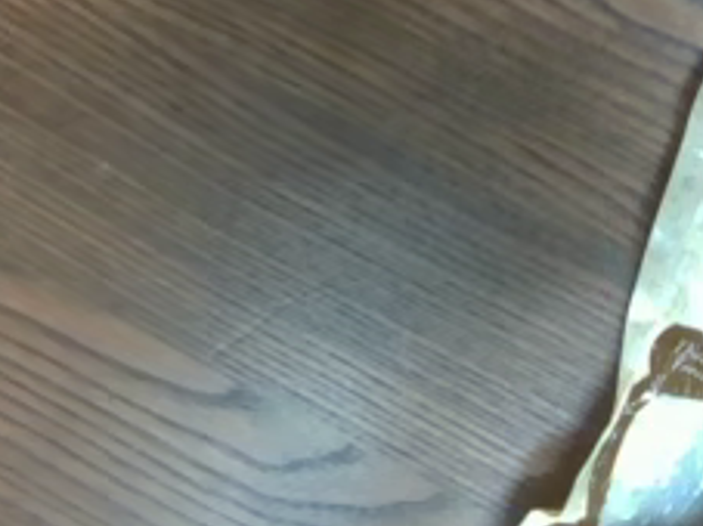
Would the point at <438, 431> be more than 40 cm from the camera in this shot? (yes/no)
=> no
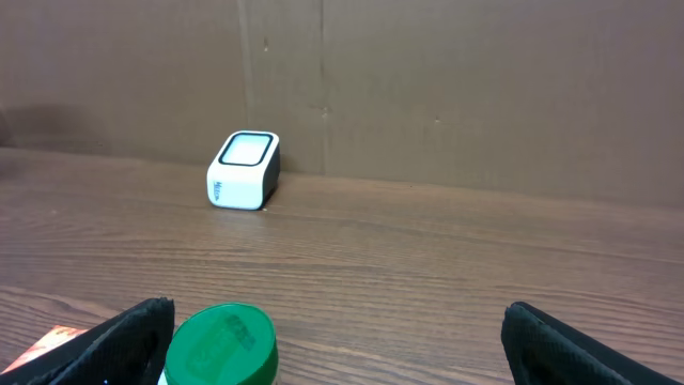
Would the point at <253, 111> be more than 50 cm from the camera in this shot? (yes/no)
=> yes
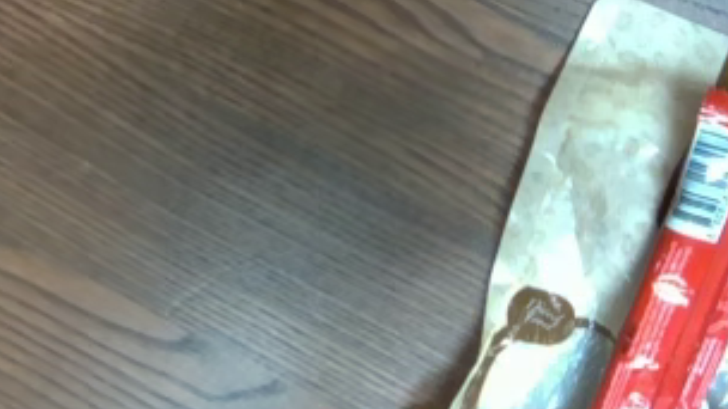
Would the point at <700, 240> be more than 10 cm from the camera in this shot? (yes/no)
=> yes
